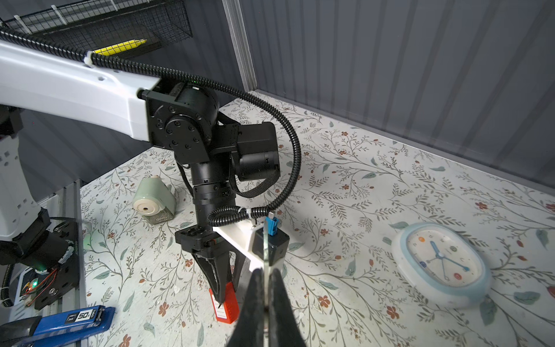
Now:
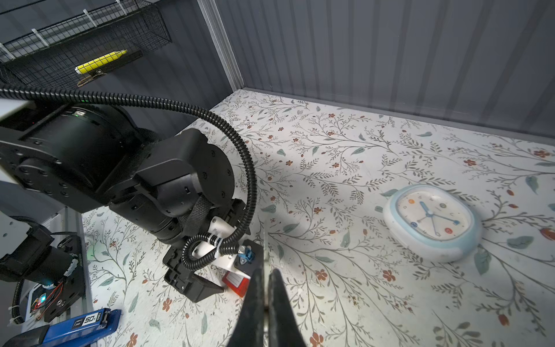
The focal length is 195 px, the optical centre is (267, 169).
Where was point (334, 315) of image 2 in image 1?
[334, 346]
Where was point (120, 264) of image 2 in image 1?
[117, 259]
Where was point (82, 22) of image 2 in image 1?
[103, 5]
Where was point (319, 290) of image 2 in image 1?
[321, 317]
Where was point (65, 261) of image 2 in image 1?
[60, 247]
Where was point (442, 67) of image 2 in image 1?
[464, 105]
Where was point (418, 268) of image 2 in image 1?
[423, 309]
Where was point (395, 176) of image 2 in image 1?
[405, 208]
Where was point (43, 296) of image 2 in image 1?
[35, 281]
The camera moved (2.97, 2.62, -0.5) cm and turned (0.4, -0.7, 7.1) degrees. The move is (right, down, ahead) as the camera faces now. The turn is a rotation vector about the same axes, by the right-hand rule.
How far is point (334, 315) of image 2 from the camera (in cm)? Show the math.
Same point in image 1: (334, 346)
Lens distortion: small, but non-square pixels can throw off triangulation
Depth ≈ 25.8 cm
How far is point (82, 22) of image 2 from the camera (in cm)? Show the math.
Same point in image 1: (103, 5)
Lens distortion: small, but non-square pixels can throw off triangulation
Depth ≈ 53.3 cm
